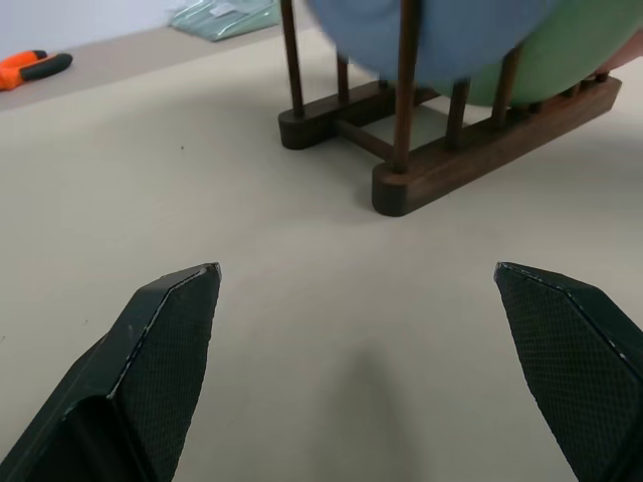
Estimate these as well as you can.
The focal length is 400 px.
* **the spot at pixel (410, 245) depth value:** 17.1cm
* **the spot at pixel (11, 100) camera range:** 35.8cm
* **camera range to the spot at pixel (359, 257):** 16.6cm
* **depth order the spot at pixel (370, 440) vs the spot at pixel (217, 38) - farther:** The spot at pixel (217, 38)
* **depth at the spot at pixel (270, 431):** 10.5cm
